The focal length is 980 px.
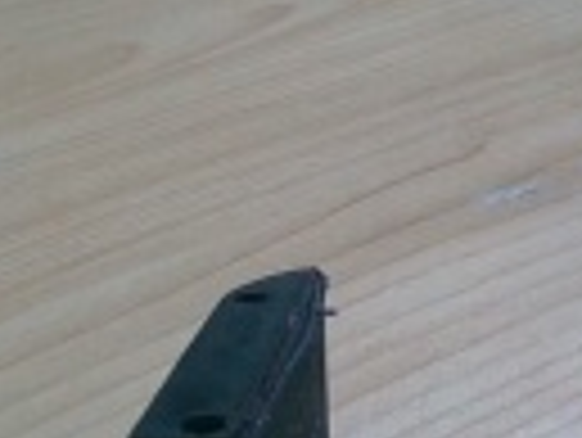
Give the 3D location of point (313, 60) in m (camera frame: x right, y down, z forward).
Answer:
(0.007, -0.043, 0.274)

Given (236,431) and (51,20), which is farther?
(51,20)

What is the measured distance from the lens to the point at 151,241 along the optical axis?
21.1cm

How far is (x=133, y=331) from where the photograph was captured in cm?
18.9

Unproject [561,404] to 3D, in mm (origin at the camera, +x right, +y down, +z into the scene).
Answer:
(48, 33, 167)

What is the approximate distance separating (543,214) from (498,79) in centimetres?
6.3

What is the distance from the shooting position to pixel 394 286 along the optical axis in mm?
196

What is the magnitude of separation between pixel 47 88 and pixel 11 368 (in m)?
0.103

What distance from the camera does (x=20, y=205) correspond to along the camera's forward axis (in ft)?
0.730

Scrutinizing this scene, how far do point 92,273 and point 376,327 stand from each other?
5.9cm

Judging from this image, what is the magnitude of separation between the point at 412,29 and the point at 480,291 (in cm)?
12.0

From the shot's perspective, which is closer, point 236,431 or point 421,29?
point 236,431

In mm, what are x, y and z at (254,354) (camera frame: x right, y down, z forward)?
(-3, 11, 83)

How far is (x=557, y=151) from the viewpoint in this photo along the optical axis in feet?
0.769

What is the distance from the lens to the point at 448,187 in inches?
8.81

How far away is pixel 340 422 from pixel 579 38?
16.6cm

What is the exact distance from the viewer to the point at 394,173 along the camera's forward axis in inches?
9.02

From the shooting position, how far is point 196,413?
0.075 meters

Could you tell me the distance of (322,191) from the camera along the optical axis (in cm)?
22.3

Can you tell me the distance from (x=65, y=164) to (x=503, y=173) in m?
0.100
